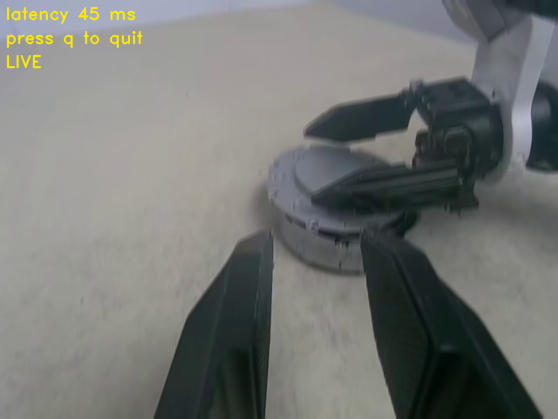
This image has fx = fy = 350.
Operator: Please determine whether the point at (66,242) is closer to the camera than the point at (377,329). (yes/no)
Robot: no
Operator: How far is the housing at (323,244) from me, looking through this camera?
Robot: 7.5 in
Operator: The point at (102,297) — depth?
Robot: 7.3 in
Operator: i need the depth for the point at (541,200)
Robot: 10.1 in
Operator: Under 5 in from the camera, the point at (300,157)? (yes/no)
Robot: no
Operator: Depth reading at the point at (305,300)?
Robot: 7.6 in
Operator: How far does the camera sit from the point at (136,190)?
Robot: 9.7 in
